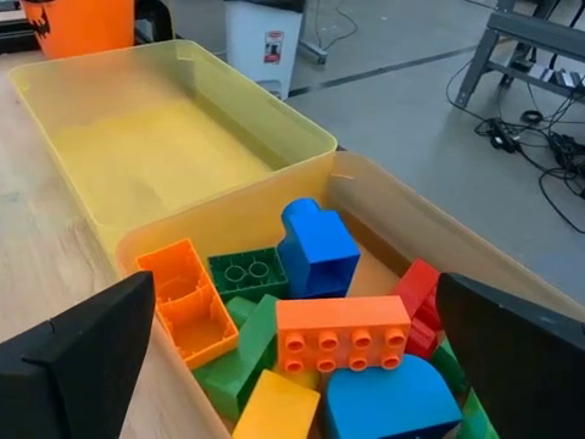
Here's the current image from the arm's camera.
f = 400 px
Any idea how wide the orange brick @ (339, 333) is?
35 mm
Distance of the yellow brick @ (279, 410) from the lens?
190 mm
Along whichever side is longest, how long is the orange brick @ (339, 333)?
63 mm
